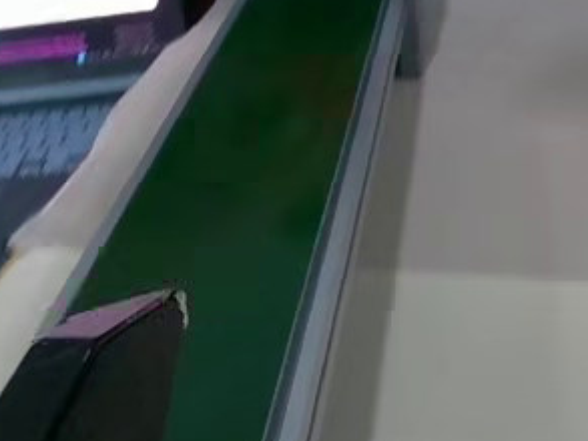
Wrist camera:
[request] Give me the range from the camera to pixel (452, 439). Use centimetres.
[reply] 27.4 cm.
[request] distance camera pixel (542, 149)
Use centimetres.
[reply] 40.2 cm.
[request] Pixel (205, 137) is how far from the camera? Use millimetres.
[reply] 343 mm.
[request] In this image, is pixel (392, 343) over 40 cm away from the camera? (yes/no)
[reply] No.
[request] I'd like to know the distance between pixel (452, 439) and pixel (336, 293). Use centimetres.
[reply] 7.2 cm.
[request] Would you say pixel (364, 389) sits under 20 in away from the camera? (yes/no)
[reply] Yes.
